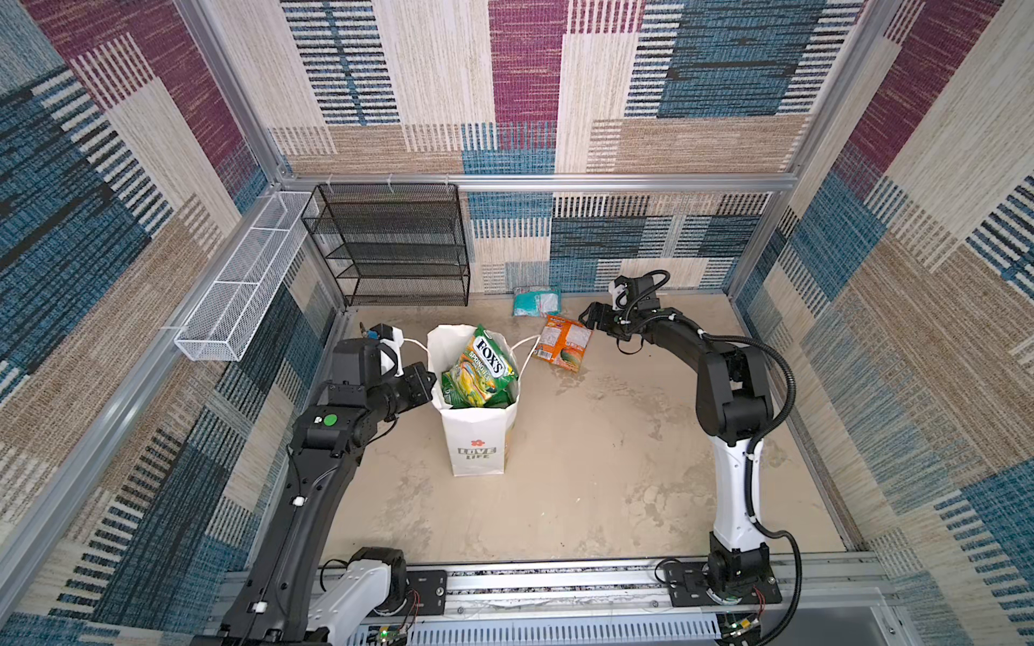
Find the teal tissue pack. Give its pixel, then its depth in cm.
(525, 303), 118.8 cm
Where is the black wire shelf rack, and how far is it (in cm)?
(384, 244), 112.5 cm
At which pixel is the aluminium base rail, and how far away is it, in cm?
(553, 594), 75.6 cm
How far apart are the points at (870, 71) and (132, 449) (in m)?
1.419
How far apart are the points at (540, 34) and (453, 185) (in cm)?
34.3
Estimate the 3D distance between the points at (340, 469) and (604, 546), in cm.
56.3
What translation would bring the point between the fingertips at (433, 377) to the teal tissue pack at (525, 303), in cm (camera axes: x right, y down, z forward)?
17.2, -17.0, 43.6
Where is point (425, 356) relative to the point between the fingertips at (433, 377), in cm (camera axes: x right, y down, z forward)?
-1.8, -3.8, 1.3
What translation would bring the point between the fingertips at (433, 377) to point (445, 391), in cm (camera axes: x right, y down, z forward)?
0.2, 4.1, 10.3
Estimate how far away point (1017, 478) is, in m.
0.557
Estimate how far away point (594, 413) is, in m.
0.991
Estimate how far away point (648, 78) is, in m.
0.819
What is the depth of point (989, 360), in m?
0.585
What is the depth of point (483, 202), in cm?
104.2
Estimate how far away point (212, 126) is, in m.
0.763
